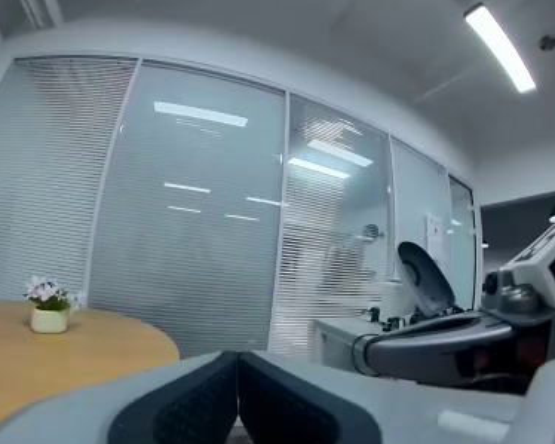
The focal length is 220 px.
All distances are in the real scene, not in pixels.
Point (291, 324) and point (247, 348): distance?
about 0.32m
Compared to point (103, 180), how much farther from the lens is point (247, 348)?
about 0.21m
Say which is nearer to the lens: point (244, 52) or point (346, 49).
point (244, 52)
